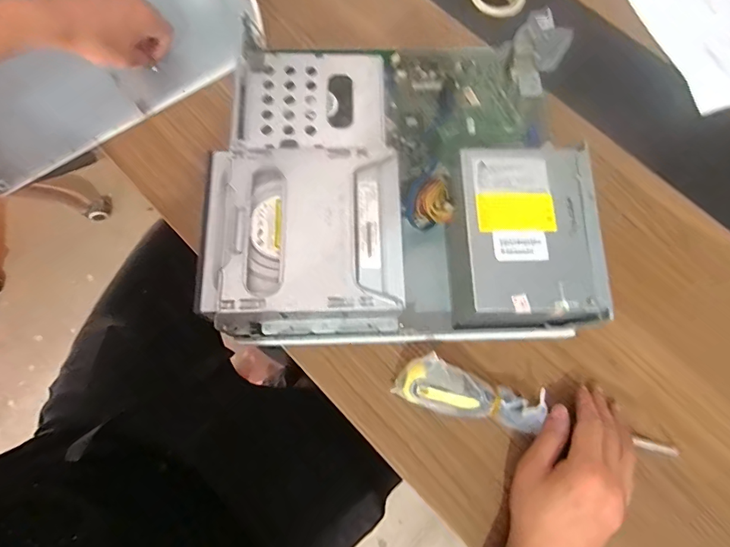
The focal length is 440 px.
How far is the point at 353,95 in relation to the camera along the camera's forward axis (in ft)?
1.320

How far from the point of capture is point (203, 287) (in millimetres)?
343

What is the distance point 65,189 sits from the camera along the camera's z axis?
3.529 ft

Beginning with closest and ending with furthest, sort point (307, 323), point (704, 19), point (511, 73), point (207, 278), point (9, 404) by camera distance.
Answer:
point (207, 278) < point (307, 323) < point (511, 73) < point (704, 19) < point (9, 404)

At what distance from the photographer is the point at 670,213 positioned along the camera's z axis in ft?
1.550

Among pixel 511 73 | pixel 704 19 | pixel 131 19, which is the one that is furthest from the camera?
pixel 704 19

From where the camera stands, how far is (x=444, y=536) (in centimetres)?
98.9

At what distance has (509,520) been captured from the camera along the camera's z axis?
1.196ft

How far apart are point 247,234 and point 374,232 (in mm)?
104

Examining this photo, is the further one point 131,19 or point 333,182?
point 131,19

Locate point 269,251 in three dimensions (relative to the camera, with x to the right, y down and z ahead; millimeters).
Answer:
(-77, -18, 357)

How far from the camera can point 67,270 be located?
112.9 cm

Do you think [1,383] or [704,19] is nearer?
[704,19]

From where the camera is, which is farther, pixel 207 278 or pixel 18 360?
pixel 18 360

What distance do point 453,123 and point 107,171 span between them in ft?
3.210

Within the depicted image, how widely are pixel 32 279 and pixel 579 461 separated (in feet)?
4.138

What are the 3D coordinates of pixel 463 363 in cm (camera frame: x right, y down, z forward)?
(9.5, 8.6, 42.7)

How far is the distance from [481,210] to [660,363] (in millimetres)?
238

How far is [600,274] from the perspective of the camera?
36.1cm

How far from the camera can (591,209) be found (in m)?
0.378

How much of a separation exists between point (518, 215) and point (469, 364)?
0.150m

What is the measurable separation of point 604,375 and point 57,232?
1.222m

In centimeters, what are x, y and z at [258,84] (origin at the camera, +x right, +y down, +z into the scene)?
(-9.7, -17.3, 39.6)
